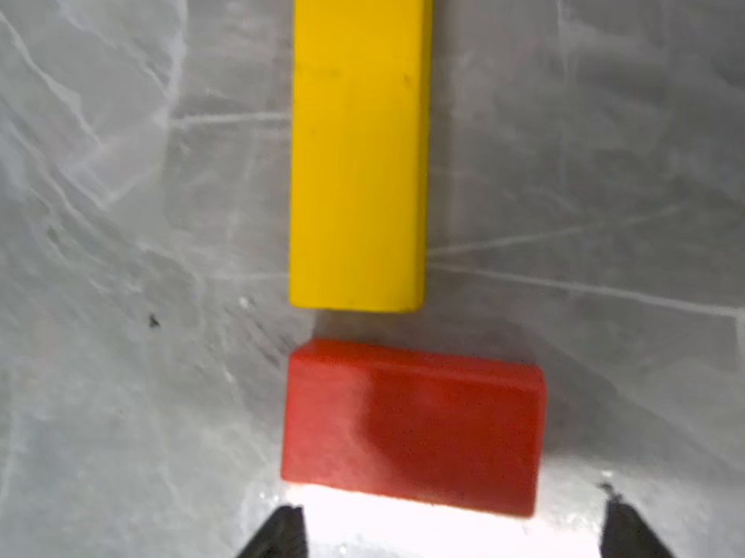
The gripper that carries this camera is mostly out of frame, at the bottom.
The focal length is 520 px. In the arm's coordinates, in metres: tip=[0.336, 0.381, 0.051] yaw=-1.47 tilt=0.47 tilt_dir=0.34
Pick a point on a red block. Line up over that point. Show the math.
Red block: pixel (412, 426)
Where the gripper would land: (444, 483)
Offset right in the picture ≈ -0.008 m
Offset up in the picture ≈ 0.012 m
Picture right, in the arm's axes = (cos(yaw), sin(yaw)) = (cos(-1.47), sin(-1.47)) = (0.101, -0.995)
Picture up, in the arm's axes = (-sin(yaw), cos(yaw)) = (0.995, 0.101)
Move = offset right × picture right + offset up × picture up = -0.008 × (0.101, -0.995) + 0.012 × (0.995, 0.101) = (0.011, 0.009) m
New position = tip + move = (0.336, 0.381) + (0.011, 0.009) = (0.347, 0.390) m
Length of the move = √(0.011² + 0.009²) = 0.014 m
Already lined up (within 0.02 m)? 0.014 < 0.02, so yes
